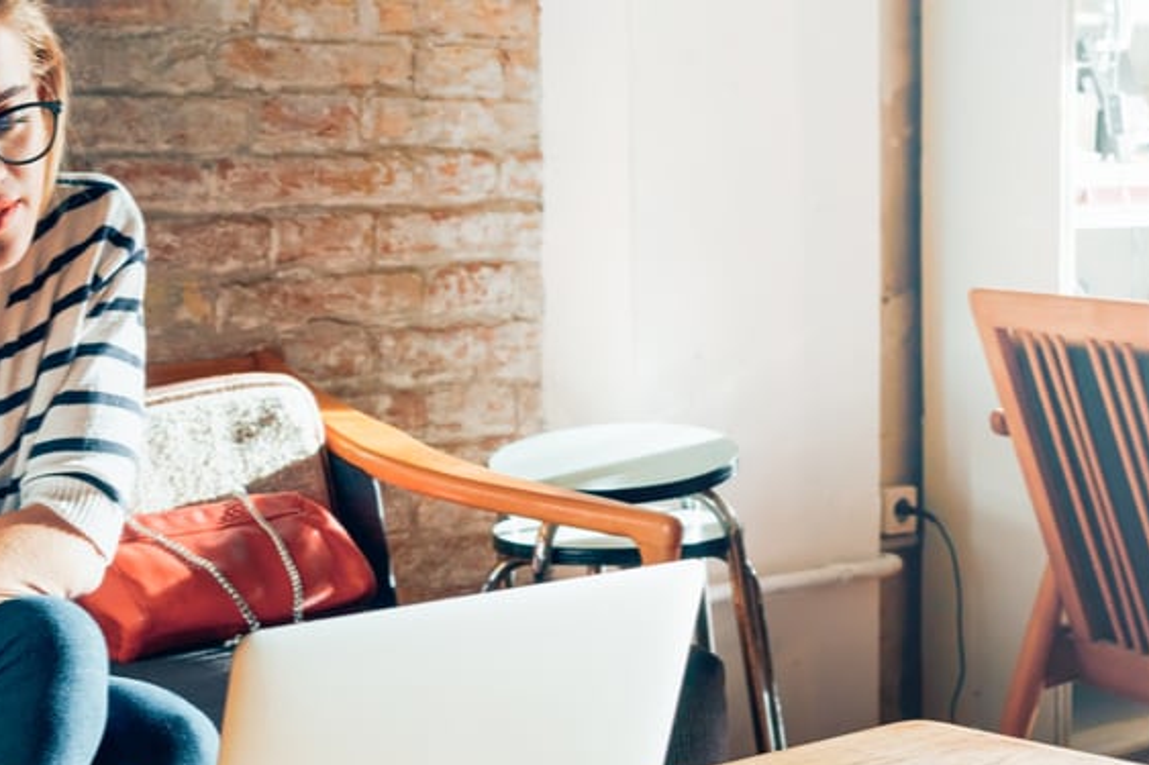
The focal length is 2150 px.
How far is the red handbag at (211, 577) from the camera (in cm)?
239.8
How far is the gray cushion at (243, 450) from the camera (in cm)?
253.9
